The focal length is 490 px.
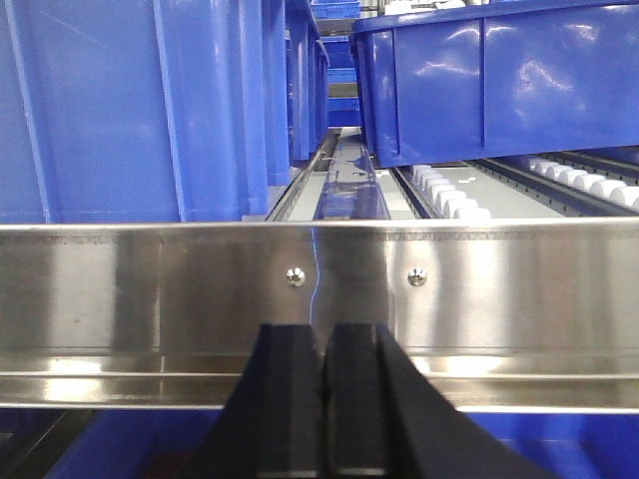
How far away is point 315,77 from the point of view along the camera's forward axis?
703 millimetres

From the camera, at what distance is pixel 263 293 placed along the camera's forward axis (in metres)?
0.23

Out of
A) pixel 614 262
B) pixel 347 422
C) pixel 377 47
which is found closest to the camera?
pixel 347 422

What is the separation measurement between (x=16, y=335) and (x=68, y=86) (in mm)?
128

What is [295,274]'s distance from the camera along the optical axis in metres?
0.23

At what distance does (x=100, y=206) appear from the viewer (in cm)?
24.6

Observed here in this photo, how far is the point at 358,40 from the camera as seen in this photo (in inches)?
23.05

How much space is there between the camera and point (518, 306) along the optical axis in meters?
0.23

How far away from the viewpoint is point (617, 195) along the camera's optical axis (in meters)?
0.41

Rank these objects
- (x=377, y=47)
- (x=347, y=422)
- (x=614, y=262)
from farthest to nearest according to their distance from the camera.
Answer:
(x=377, y=47) > (x=614, y=262) > (x=347, y=422)

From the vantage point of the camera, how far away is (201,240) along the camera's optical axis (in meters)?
0.23

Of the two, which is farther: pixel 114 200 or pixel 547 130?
pixel 547 130

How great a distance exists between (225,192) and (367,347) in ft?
0.52

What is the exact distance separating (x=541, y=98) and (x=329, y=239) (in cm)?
46.4

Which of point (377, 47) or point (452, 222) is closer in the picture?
point (452, 222)

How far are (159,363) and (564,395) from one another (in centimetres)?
19.6

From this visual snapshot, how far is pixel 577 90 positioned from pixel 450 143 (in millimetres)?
154

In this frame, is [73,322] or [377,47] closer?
[73,322]

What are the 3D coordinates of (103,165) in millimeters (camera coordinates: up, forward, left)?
(28, 238, 104)

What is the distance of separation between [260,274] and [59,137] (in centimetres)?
11.7

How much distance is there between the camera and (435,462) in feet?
0.21

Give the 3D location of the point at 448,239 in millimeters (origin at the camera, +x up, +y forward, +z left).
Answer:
(-8, 223, -60)

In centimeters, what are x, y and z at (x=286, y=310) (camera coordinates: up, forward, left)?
(-4.2, 23.3, 1.5)
